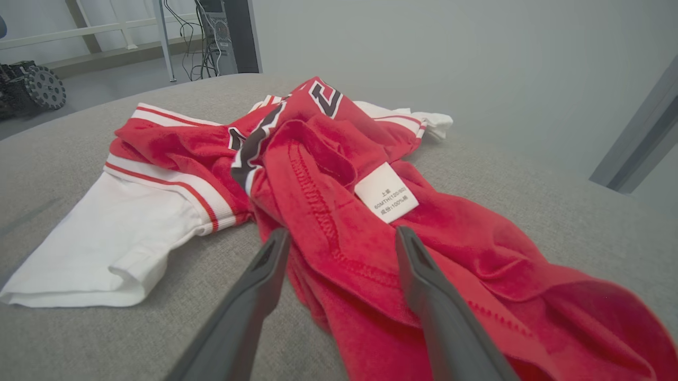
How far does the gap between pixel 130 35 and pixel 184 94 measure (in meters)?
1.629

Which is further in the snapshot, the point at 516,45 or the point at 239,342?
the point at 516,45

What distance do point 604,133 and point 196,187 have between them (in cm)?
57.6

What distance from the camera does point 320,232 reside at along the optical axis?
0.334 feet

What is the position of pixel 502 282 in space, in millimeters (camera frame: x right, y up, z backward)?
(75, -34, -118)

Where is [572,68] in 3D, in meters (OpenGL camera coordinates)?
(0.364, 0.220, -0.391)

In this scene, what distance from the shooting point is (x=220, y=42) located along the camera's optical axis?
47.06 inches

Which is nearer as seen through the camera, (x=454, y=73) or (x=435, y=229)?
(x=435, y=229)

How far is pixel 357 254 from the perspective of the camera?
0.098m

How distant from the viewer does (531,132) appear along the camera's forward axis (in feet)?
1.523

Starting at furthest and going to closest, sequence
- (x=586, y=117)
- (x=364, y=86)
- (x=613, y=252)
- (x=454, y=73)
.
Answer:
(x=364, y=86)
(x=454, y=73)
(x=586, y=117)
(x=613, y=252)

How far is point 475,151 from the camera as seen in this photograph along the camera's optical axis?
0.263 metres

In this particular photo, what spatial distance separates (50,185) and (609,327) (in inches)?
15.34

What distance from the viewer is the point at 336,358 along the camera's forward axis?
0.112 m

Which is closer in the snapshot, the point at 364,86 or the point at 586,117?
the point at 586,117

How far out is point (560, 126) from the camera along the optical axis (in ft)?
1.421

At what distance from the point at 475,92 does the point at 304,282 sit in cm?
53.6

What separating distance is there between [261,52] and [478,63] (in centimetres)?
65.6

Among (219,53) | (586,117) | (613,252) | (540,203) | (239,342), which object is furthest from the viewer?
(219,53)

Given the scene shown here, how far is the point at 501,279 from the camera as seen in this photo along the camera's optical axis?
0.118 metres

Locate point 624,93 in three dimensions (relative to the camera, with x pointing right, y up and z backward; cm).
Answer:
(42.4, 17.2, -36.6)

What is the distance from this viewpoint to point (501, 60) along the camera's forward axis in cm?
44.5
